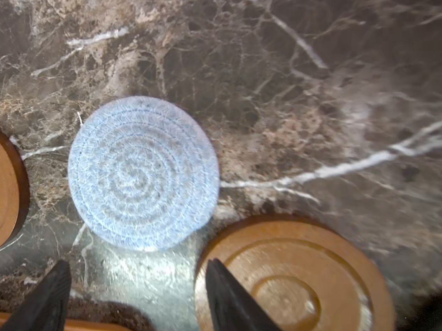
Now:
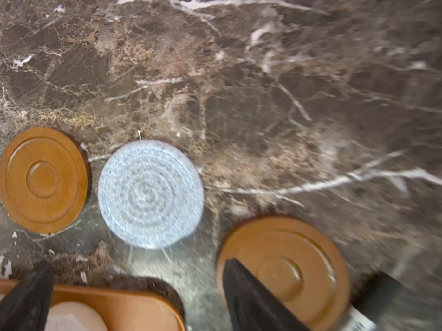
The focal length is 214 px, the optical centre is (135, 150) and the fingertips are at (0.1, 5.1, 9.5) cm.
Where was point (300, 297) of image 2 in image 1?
out of view
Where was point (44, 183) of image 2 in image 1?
out of view
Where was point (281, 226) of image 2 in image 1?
[284, 233]
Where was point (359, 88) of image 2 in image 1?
[409, 3]
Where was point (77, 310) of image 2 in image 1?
out of view
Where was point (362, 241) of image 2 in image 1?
[414, 248]
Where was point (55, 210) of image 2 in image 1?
out of view
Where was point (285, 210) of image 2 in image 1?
[289, 208]
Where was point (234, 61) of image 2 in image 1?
out of view
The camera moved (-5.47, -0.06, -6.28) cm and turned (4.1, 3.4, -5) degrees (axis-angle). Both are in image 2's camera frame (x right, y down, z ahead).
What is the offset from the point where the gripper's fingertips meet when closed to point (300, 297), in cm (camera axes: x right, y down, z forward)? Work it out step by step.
Match in image 1: out of view, so can't triangulate
Estimated depth ~ 19.4 cm
Right of the camera ~ 15.0 cm
Down from the camera ~ 12.5 cm
From the fingertips = (right, down, depth) - fingertips = (15.0, 12.5, 19.4) - (0.1, 5.1, 9.5) = (14.9, 7.4, 9.9) cm
Between the fingers? no
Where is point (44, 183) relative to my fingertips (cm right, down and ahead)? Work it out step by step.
Match in image 1: out of view, so can't triangulate
Estimated depth ~ 23.8 cm
Right of the camera ~ -10.2 cm
Down from the camera ~ 3.5 cm
From the fingertips = (right, down, depth) - fingertips = (-10.2, 3.5, 23.8) - (0.1, 5.1, 9.5) = (-10.3, -1.6, 14.3) cm
Between the fingers? no
